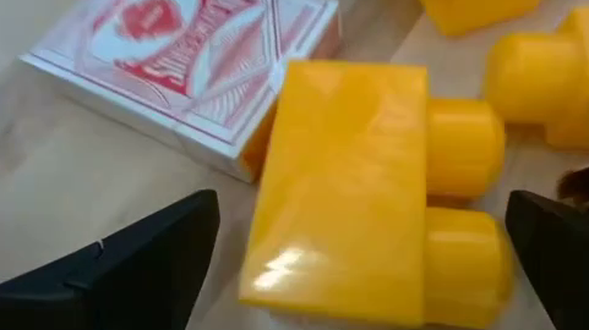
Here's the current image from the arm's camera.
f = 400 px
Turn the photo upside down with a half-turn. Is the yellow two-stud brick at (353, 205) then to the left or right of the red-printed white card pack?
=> left
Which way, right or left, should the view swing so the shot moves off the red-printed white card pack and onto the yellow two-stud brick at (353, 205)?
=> right
